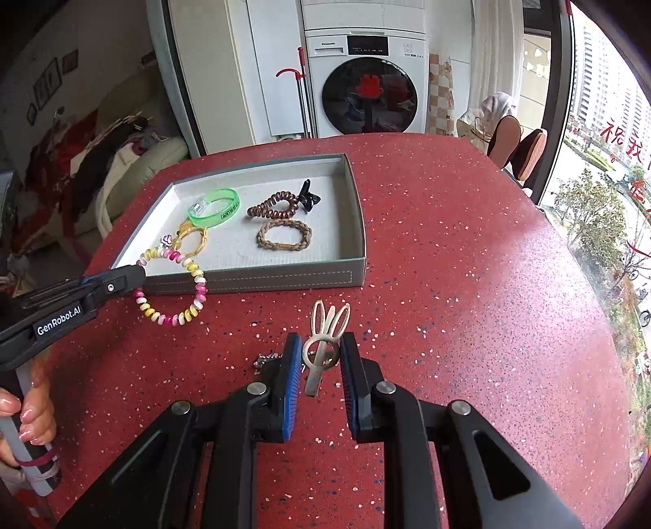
Prompt: Please report the distance between the lens and the spot at pixel (140, 136). No need to be exact. Reply in plain English.
Response: Relative to the camera, the spot at pixel (140, 136) sits at a depth of 0.85 m.

Prompt: Relative to the spot at pixel (396, 205), how far back does the spot at pixel (295, 170) sit? No need to be exact. Reply in plain English.
Response: The spot at pixel (295, 170) is farther from the camera than the spot at pixel (396, 205) by 0.05 m.

Prompt: How far is the spot at pixel (342, 197) from me, looking through this camera? No need to be exact. Reply in plain English.
Response: Relative to the camera, the spot at pixel (342, 197) sits at a depth of 0.31 m.

Prompt: Tell me the distance between the spot at pixel (330, 363) and the spot at pixel (140, 136). No need to be exact. Reply in plain English.
Response: The spot at pixel (140, 136) lies at a distance from the spot at pixel (330, 363) of about 1.37 m.

Prompt: Range to the spot at pixel (176, 131)? No need to be exact. Reply in plain English.
Response: Looking through the camera, the spot at pixel (176, 131) is about 1.00 m away.

Prompt: Along the viewing direction, how far away is the spot at pixel (330, 363)? No need to be exact. Reply in plain English.
Response: As far as I can tell, the spot at pixel (330, 363) is 0.11 m from the camera.

Prompt: depth from camera for the spot at pixel (322, 71)
No need to be exact. Reply in plain English.
Response: From where the picture was taken, the spot at pixel (322, 71) is about 0.92 m away.

